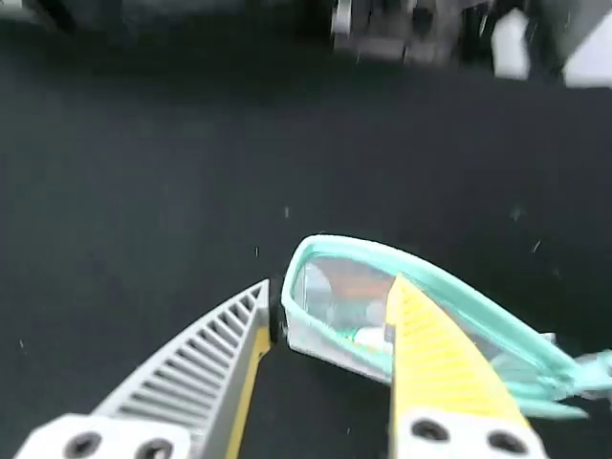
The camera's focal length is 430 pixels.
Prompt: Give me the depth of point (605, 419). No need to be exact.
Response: 14 inches.

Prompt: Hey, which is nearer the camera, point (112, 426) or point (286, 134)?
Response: Point (112, 426).

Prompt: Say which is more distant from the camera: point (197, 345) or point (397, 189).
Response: Point (397, 189).

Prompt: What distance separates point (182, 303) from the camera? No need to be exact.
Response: 15 inches.

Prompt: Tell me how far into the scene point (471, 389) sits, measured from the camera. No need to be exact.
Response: 4 inches.

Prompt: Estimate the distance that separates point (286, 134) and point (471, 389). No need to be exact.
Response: 16 inches.

